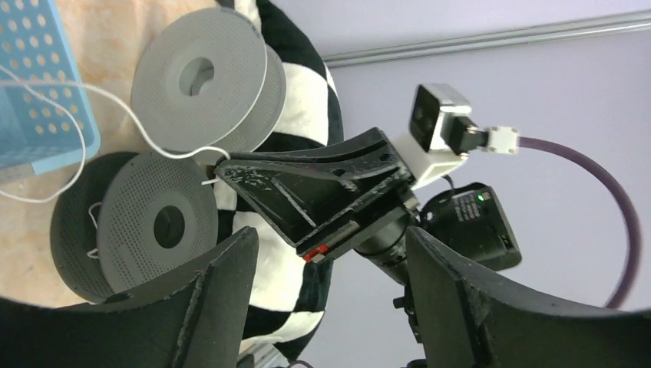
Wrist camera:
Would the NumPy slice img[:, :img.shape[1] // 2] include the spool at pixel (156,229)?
Yes.

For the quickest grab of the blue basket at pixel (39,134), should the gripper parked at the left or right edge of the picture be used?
Left.

